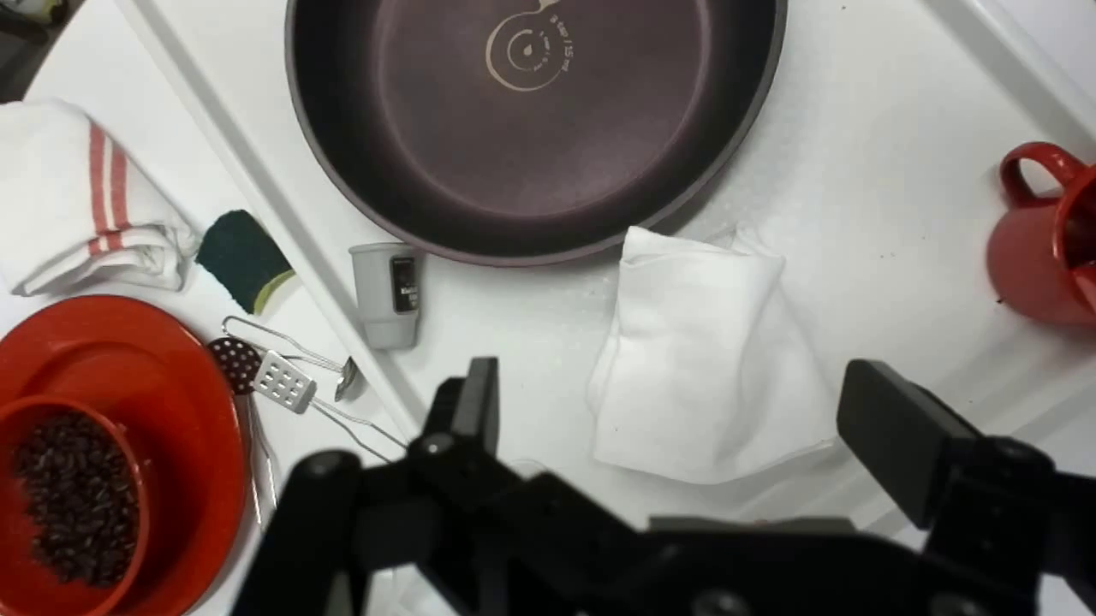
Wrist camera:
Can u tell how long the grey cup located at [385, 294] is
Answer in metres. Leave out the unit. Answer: 0.074
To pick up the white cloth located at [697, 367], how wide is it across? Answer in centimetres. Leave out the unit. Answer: 12.9
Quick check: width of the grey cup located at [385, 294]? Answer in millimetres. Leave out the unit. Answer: 43
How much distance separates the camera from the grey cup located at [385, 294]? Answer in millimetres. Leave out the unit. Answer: 425
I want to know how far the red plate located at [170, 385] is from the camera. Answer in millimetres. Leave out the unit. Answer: 492
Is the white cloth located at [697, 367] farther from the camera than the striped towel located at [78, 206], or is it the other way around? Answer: striped towel
